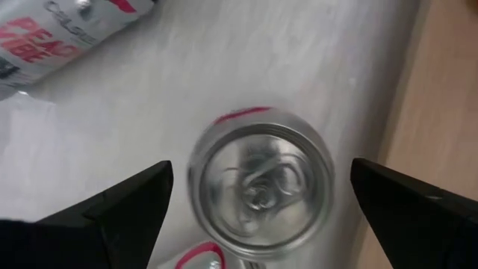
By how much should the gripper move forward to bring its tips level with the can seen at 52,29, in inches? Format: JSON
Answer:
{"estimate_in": 3.0}
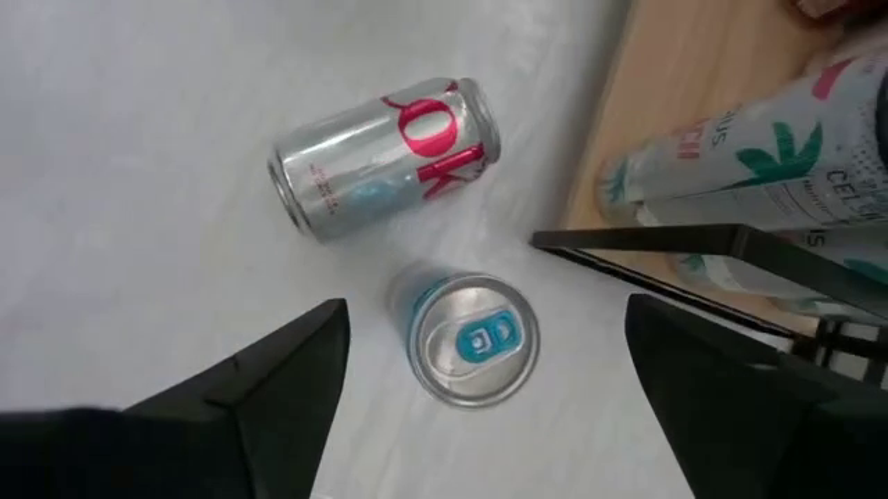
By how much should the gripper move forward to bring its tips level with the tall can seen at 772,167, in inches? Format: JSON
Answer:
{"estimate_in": 2.7}
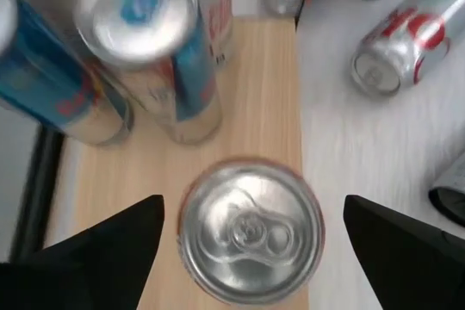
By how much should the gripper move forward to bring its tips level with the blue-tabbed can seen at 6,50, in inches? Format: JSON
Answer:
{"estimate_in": 1.1}
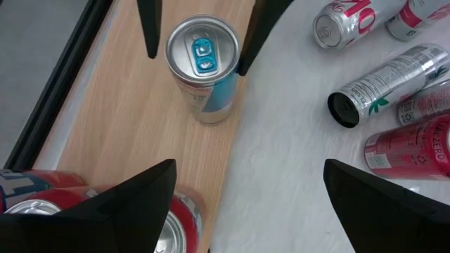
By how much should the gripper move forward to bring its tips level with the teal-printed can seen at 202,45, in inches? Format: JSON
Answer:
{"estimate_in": 2.5}
